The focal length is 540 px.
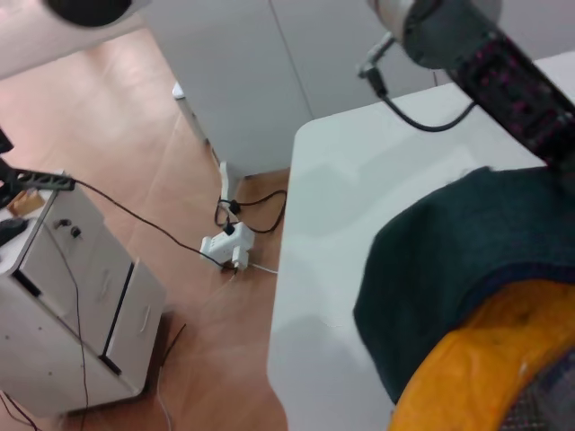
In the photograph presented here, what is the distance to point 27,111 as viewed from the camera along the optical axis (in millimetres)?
3106

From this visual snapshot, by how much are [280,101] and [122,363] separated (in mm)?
855

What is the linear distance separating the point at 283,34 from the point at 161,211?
0.866 m

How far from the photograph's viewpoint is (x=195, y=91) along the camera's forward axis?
1677 millimetres

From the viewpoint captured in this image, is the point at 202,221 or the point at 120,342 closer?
the point at 120,342

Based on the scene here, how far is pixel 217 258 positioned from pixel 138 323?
319 mm

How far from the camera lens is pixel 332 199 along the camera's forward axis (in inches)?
24.02

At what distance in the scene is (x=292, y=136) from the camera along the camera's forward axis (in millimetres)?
1729

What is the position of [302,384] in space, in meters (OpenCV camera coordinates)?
(0.007, 0.139, 0.455)

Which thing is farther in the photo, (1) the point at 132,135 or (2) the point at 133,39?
(2) the point at 133,39

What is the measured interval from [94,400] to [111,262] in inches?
13.50

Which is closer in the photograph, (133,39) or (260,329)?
(260,329)

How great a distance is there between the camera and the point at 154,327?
1508 millimetres

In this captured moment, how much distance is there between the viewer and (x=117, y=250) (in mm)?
1433

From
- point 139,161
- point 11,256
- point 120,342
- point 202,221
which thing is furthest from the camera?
point 139,161

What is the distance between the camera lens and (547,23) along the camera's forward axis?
4.198 feet

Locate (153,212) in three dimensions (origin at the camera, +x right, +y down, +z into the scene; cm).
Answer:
(-52.7, -2.2, 204.7)

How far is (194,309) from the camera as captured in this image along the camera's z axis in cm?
158.7

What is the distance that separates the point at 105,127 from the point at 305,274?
7.837 feet

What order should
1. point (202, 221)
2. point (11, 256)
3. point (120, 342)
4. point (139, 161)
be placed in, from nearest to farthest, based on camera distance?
point (11, 256), point (120, 342), point (202, 221), point (139, 161)

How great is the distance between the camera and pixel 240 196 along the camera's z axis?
75.83 inches

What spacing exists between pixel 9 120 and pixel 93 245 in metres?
2.167

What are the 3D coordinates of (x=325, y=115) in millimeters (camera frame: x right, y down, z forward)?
(97, -310, 1636)
